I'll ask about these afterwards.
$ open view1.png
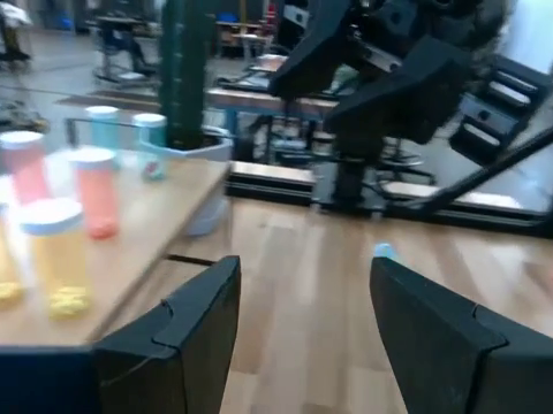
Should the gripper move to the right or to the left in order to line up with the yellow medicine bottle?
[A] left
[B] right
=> [A] left
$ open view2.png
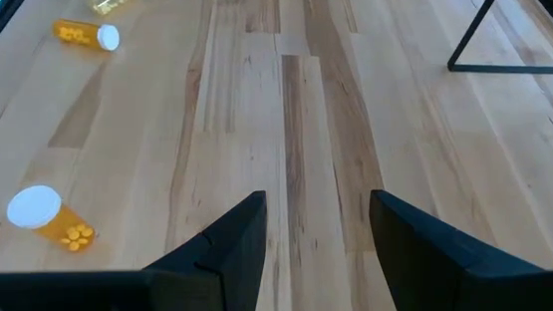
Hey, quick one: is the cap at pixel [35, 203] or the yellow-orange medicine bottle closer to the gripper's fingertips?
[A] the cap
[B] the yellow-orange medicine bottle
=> [A] the cap
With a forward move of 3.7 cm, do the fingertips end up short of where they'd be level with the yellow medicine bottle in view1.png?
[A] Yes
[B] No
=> [A] Yes
